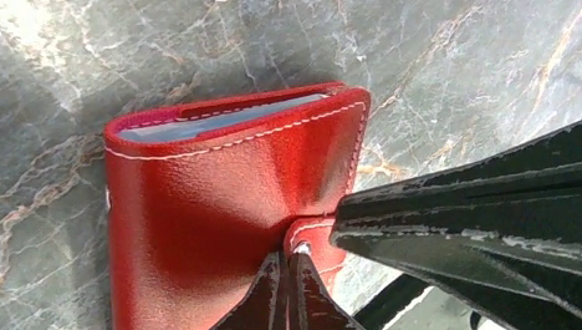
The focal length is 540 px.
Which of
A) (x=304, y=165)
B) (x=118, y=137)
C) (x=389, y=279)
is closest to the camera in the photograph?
(x=118, y=137)

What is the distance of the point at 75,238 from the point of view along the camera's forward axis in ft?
0.40

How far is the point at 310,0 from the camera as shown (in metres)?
0.14

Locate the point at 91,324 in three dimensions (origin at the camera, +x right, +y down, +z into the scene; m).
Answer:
(-0.051, 0.041, 0.136)

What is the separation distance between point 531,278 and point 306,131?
65mm

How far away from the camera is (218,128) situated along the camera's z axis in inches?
4.79

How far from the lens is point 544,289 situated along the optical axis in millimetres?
126

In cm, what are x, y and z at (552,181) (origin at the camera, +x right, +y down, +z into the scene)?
(5.6, 0.4, 11.4)

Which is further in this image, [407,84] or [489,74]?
[489,74]

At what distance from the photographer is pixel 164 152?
111 millimetres

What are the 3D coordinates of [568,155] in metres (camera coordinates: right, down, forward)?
(0.059, -0.002, 0.113)

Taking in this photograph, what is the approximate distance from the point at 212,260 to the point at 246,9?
0.06 metres

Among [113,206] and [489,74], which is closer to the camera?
[113,206]

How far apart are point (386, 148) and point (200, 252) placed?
90 mm

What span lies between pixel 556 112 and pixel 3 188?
290 mm

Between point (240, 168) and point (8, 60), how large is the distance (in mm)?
53

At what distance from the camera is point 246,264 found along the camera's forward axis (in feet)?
0.47

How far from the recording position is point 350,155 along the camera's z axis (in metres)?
0.15

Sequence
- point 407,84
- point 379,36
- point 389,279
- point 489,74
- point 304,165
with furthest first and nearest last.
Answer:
point 389,279, point 489,74, point 407,84, point 379,36, point 304,165

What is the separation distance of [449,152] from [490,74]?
1.43 inches

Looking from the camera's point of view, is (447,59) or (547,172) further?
(447,59)

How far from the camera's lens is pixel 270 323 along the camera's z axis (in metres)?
0.09

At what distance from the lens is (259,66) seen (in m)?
0.14
